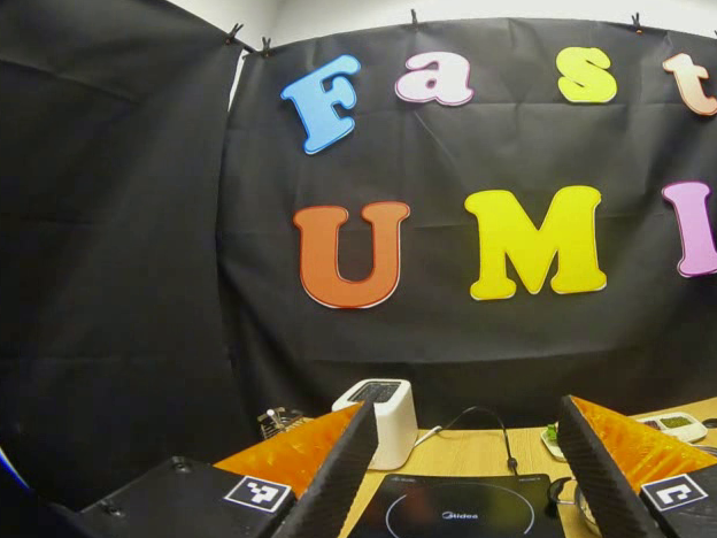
1. How far from the camera would you say the spot at (274, 31) is? Roughly is fine.
169 cm
2. What is the direct line distance between the spot at (522, 160) and the spot at (672, 239)? Roughly is fine.
47 cm
3. how far between the spot at (667, 175) and the spot at (274, 31)
Roughly is fine.
212 cm
4. Which of these two is further from the camera: the spot at (385, 51), the spot at (667, 175)?
the spot at (385, 51)
5. Compared with the spot at (672, 239), is the spot at (509, 505) closer to the camera? (Y/N)
Y
6. Find the distance between the spot at (375, 244) and the spot at (385, 51). Roughly is fine.
71 cm
7. camera to the spot at (522, 160) distance pls
Roughly is fine.
84 cm
